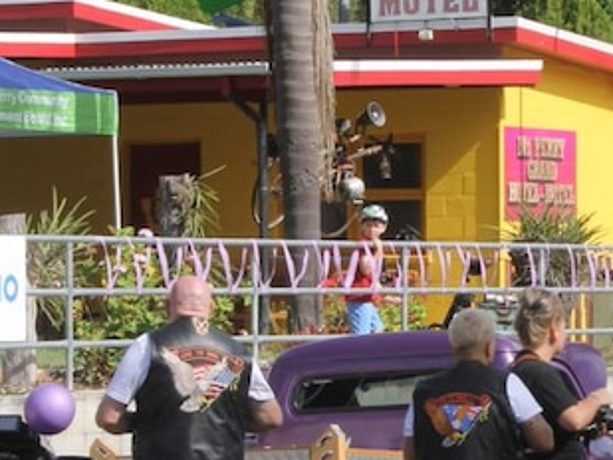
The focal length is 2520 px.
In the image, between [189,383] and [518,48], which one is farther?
[518,48]

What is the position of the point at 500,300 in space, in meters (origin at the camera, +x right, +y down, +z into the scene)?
(1.56, 0.57, 20.23)

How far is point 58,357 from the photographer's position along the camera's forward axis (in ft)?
56.2

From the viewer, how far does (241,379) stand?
419 inches

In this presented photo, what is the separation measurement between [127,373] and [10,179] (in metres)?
22.6

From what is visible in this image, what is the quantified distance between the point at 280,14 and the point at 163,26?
46.3 ft

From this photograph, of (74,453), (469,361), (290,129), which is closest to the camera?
(469,361)

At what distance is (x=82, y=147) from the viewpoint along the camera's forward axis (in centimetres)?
3250

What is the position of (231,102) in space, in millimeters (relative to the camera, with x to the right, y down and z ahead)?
(-905, -1544, 30667)

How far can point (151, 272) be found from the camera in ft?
59.7

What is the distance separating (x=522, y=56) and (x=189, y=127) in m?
4.39

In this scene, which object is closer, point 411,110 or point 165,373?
point 165,373

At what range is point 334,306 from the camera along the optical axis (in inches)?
769

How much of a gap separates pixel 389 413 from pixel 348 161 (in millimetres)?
13700

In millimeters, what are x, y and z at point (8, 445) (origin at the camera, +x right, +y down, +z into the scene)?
(-1365, 991, 11710)

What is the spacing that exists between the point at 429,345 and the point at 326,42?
6.95 m

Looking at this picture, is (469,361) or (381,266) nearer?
(469,361)

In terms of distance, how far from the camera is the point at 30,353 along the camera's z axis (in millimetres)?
16461

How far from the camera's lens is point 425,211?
3150cm

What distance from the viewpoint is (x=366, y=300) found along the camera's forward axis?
1947cm

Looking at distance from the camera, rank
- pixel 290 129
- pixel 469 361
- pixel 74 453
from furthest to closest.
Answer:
pixel 290 129
pixel 74 453
pixel 469 361

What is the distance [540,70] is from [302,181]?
36.0 ft

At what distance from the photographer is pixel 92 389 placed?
660 inches
